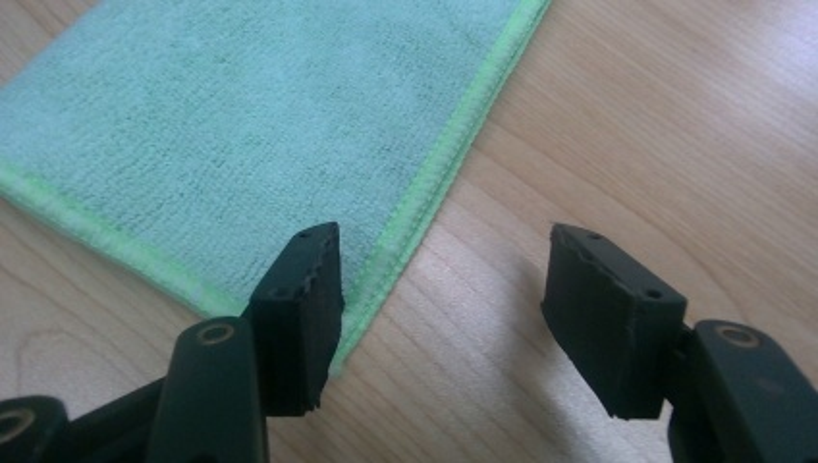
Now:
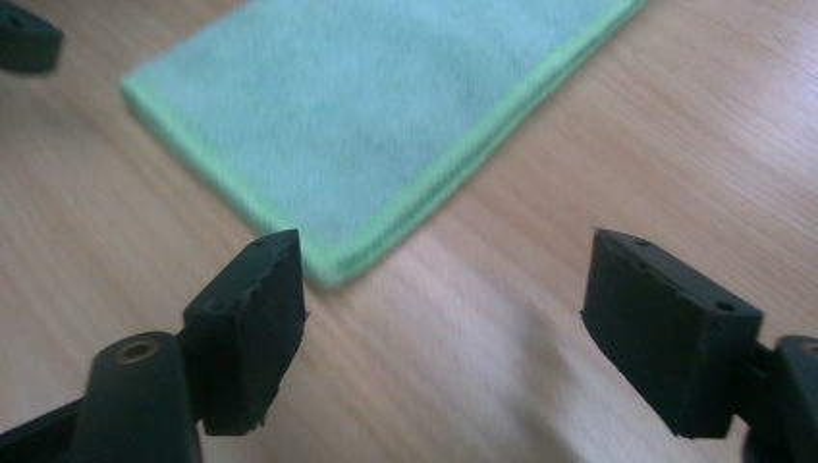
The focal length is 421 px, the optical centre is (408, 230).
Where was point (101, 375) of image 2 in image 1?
on the gripper
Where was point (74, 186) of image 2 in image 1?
out of view
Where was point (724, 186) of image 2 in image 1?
[643, 44]
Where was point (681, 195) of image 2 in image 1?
[601, 53]
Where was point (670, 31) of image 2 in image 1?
out of view
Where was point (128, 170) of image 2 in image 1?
[36, 26]
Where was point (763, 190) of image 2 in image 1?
[680, 48]
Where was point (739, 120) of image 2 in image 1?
out of view
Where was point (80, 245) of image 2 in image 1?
out of view
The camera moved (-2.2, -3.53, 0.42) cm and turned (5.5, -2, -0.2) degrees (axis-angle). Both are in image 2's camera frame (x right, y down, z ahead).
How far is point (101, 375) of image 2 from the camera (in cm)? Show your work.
Match in image 1: it moves with the camera, so can't triangulate
Depth by eye ≈ 5.7 cm
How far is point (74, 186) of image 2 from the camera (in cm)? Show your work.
Match in image 1: out of view, so can't triangulate
Depth by eye ≈ 14.9 cm
